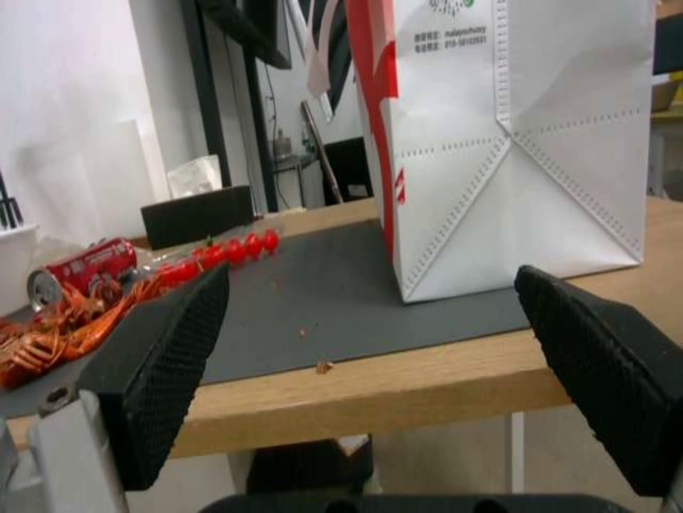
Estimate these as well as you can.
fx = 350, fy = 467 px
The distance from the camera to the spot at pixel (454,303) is 28.9 cm.
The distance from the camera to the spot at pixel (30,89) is 84.9 cm.
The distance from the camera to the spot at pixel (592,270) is 28.3 cm.
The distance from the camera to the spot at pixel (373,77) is 30.7 cm.
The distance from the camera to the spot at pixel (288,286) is 41.3 cm.
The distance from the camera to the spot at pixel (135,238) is 87.7 cm.
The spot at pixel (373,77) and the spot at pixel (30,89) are 98.6 cm apart.
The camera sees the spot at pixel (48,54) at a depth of 82.7 cm.
